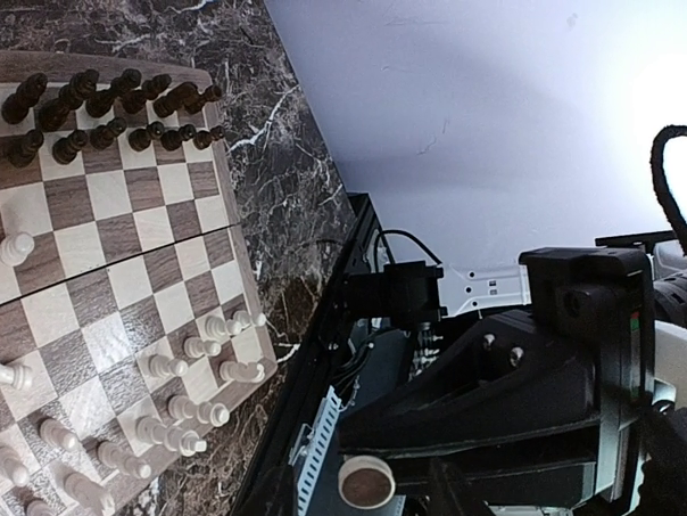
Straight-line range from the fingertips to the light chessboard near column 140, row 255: 21.2 cm.
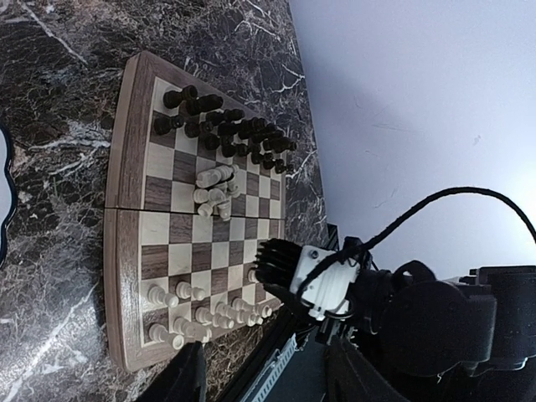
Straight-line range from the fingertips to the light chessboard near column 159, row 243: 17.6 cm.
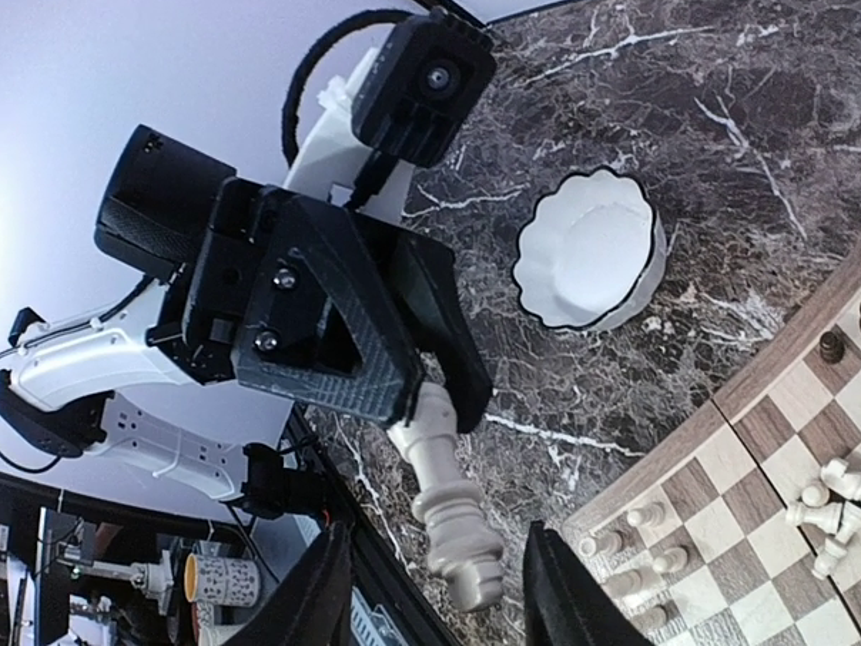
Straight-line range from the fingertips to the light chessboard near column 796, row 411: 24.1 cm.
